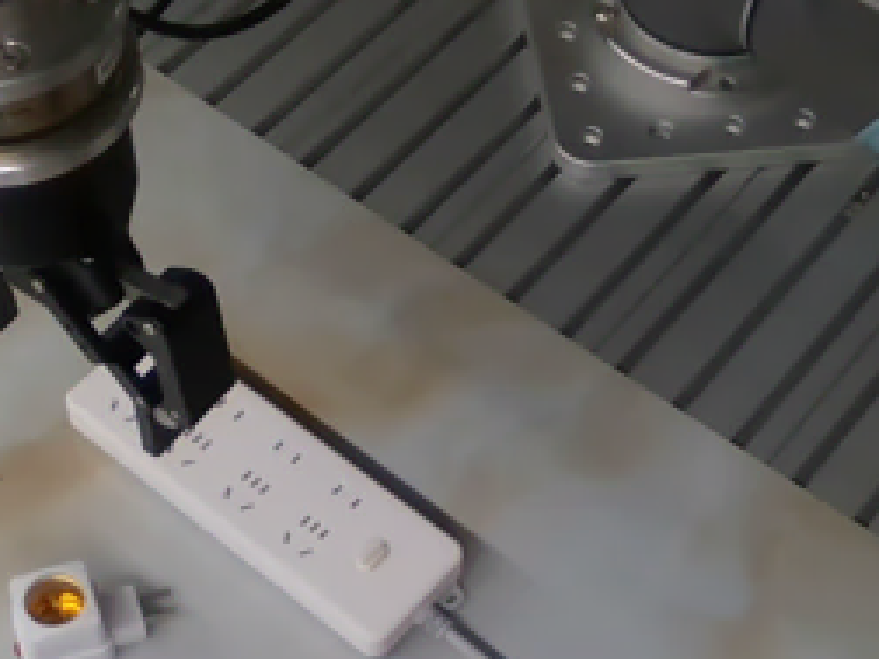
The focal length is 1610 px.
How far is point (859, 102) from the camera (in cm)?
89.2
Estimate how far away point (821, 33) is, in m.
0.89
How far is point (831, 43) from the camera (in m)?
0.88
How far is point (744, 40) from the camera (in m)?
0.94
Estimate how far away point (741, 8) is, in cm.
92.4
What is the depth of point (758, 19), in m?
0.92
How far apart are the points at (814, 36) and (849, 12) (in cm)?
4.0
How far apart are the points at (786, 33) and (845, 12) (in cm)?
5.6
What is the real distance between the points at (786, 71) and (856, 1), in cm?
8.7
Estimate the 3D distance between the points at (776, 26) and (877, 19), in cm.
8.0
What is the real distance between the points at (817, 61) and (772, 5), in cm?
4.2
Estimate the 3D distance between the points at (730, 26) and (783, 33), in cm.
4.2
